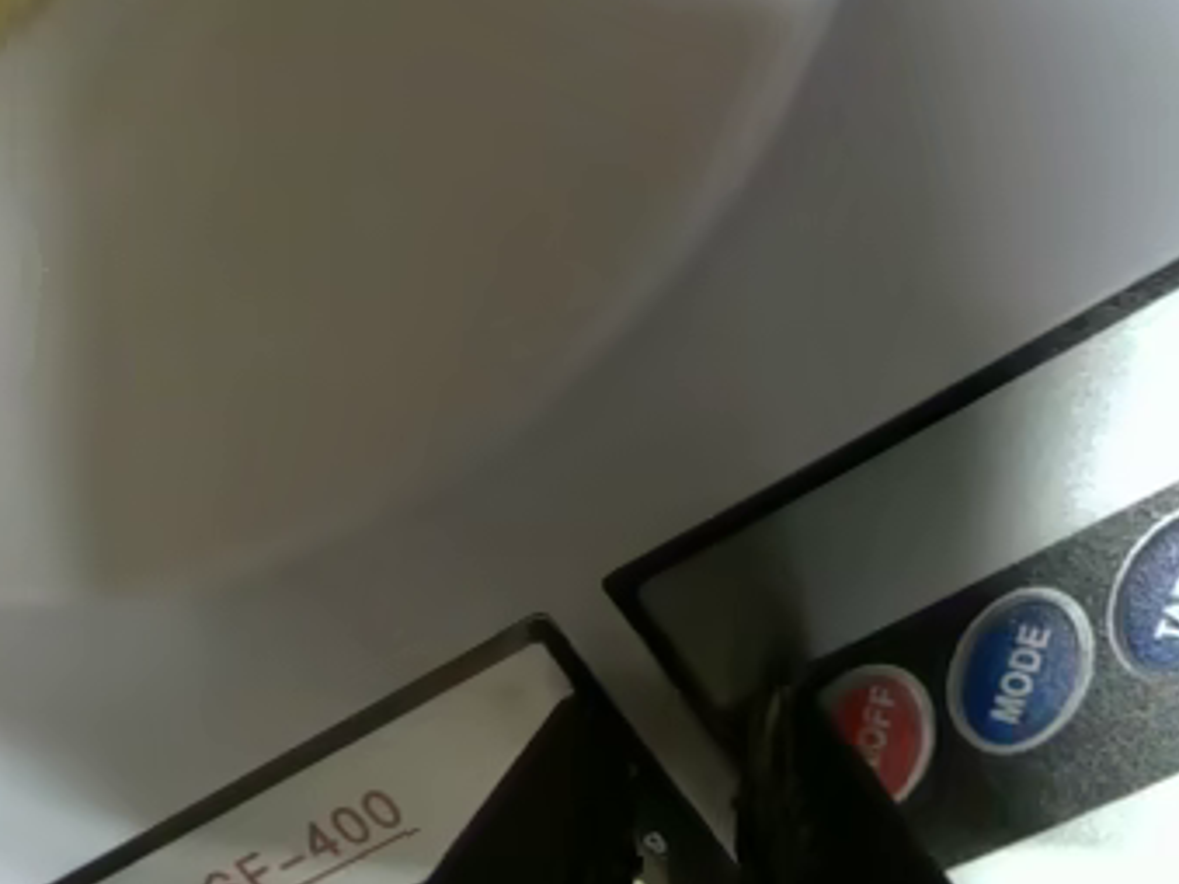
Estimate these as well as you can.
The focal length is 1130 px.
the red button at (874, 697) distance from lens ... 0.09 m
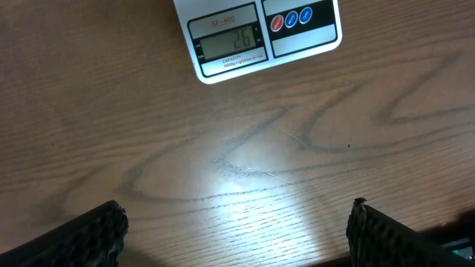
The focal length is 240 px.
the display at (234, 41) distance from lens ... 0.23 m
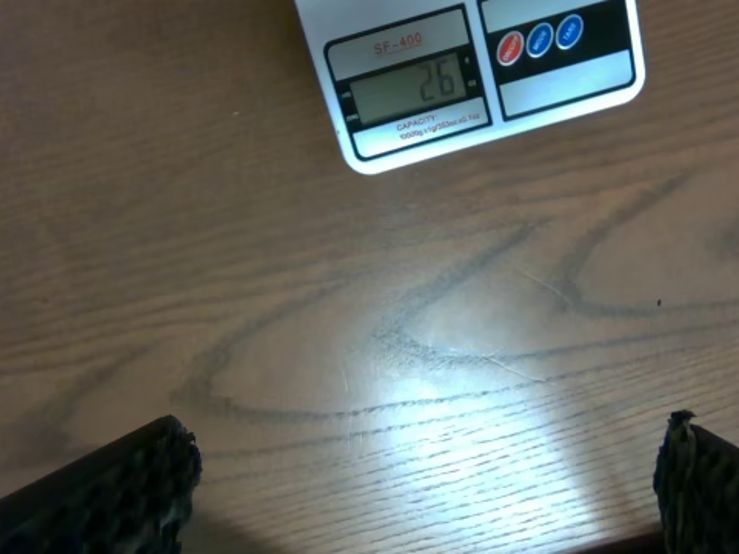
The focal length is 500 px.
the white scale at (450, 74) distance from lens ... 0.23 m
